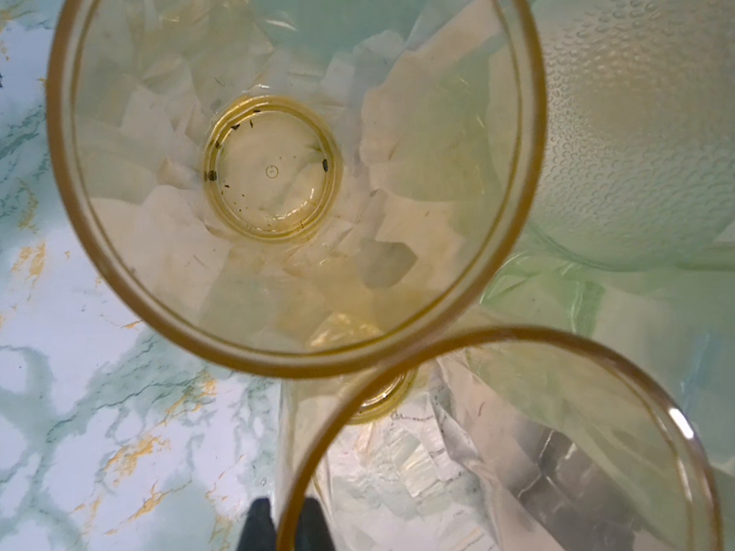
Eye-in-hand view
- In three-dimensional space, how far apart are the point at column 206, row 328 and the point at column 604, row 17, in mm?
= 119
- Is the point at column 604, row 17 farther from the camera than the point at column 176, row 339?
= yes
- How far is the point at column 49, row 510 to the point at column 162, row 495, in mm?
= 51
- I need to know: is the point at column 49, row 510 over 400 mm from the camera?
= no
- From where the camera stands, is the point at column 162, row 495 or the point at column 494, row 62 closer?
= point at column 494, row 62
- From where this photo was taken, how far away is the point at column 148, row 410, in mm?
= 214
